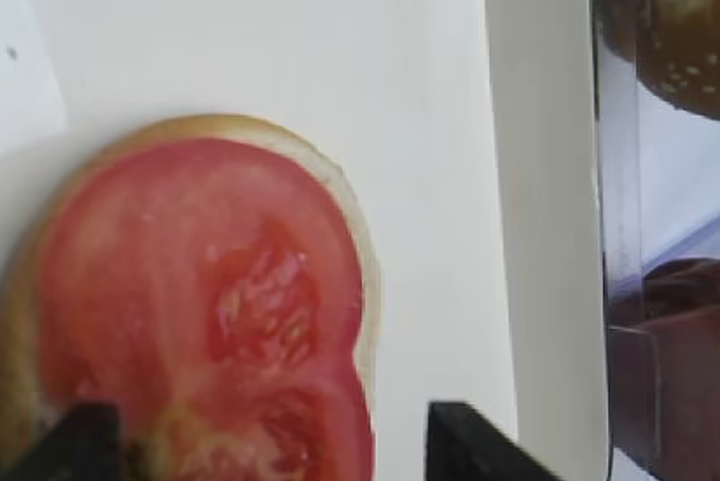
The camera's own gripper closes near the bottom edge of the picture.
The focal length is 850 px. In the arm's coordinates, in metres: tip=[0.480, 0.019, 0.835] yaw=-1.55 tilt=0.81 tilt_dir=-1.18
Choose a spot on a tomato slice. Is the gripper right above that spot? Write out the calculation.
Tomato slice: pixel (207, 387)
Spot straight below the gripper: (176, 430)
Error right in the image ≈ 0.005 m
Error up in the image ≈ 0.006 m
Image right, in the arm's axes = (cos(yaw), sin(yaw)) = (cos(-1.55), sin(-1.55)) = (0.021, -1.000)
Image up, in the arm's axes = (-sin(yaw), cos(yaw)) = (1.000, 0.021)
Move = error right · image right + error up · image up = 0.005 · (0.021, -1.000) + 0.006 · (1.000, 0.021) = (0.006, -0.005) m
Goal = tip + move = (0.480, 0.019) + (0.006, -0.005) = (0.486, 0.014) m
Length of the move = √(0.006² + (-0.005)²) = 0.008 m
Lined up (within 0.02 m)? 0.008 < 0.02, so yes
